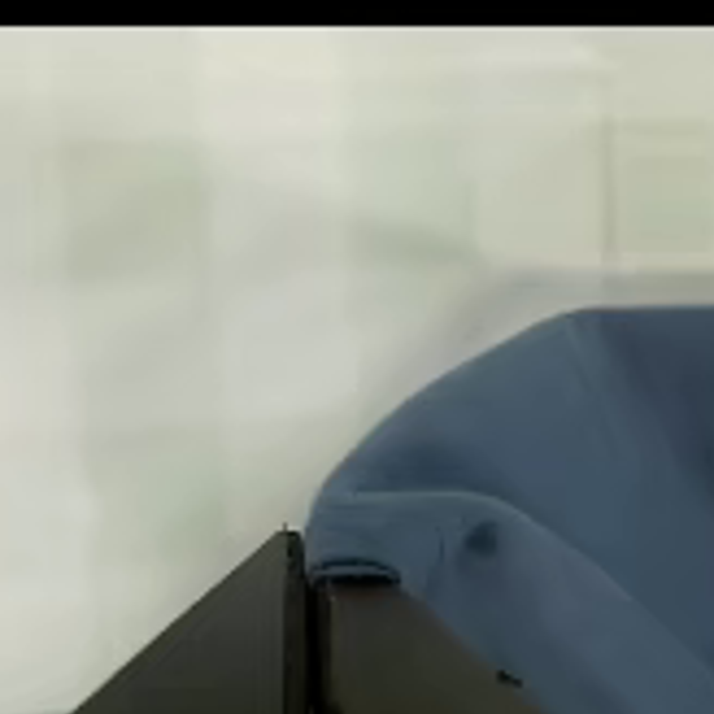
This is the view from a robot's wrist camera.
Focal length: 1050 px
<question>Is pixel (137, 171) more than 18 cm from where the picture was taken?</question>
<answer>Yes.</answer>
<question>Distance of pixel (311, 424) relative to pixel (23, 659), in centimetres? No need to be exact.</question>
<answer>Approximately 10 cm.</answer>
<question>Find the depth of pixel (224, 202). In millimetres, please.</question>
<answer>Approximately 291 mm.</answer>
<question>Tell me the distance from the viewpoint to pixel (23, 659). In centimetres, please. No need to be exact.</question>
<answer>Approximately 28 cm.</answer>
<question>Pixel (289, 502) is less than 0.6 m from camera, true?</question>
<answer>Yes.</answer>
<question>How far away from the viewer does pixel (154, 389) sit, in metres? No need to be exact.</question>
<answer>Approximately 0.29 m.</answer>
